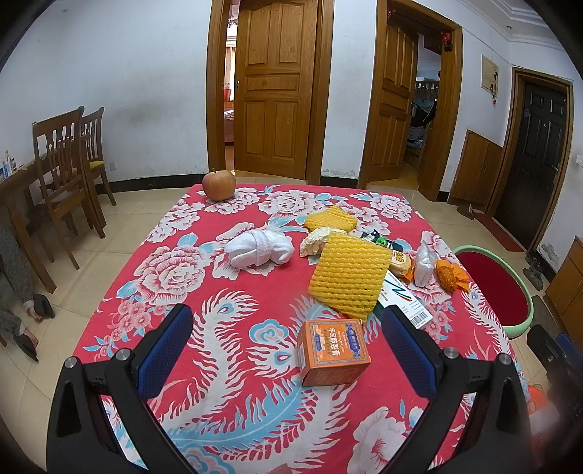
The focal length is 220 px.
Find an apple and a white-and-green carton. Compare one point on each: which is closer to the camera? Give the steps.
Apple: at (219, 185), depth ~ 41.7 cm
White-and-green carton: at (403, 296), depth ~ 22.9 cm
Comparison: 22.9 < 41.7
Answer: white-and-green carton
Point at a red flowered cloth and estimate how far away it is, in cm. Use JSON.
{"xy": [204, 292], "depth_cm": 24.7}
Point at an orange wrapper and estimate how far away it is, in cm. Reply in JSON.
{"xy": [450, 279], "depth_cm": 25.0}
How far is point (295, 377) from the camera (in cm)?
17.1
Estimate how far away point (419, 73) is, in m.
2.979
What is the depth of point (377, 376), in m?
0.169
